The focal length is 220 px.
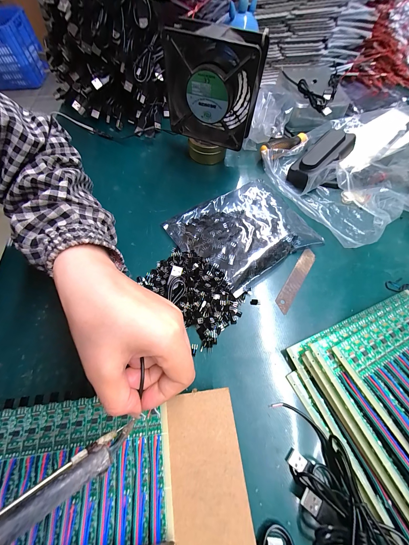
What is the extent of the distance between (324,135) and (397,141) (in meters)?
0.11

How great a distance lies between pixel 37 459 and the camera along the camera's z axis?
167 mm

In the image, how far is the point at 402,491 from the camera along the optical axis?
0.18m

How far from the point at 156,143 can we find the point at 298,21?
1.156 ft

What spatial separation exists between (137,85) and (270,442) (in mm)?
508

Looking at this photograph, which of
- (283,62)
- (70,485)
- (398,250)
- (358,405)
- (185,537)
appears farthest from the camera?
(283,62)

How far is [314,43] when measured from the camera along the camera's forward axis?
42.7 centimetres

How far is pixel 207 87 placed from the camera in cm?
27.2

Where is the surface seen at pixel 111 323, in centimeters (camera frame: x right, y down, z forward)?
(-6.2, 3.3, 14.3)

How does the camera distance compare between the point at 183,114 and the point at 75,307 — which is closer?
the point at 75,307

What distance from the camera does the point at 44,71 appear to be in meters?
1.82

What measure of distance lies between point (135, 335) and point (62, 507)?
0.14 metres

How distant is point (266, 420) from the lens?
8.46 inches

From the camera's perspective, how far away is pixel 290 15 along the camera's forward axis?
389mm

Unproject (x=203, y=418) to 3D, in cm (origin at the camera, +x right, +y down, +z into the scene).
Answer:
(-0.2, 11.9, 18.4)

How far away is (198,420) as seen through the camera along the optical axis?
18.3cm

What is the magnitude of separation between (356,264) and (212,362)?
0.741 ft

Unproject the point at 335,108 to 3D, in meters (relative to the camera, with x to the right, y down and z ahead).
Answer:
(0.233, -0.294, 0.388)

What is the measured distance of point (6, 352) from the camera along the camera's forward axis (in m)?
0.23

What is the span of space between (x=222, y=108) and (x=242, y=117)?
0.178 feet

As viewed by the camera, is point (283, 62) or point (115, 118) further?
point (283, 62)

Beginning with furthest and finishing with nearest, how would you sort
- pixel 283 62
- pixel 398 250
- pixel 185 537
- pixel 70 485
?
pixel 283 62
pixel 398 250
pixel 185 537
pixel 70 485

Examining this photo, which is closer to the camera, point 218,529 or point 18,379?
point 218,529
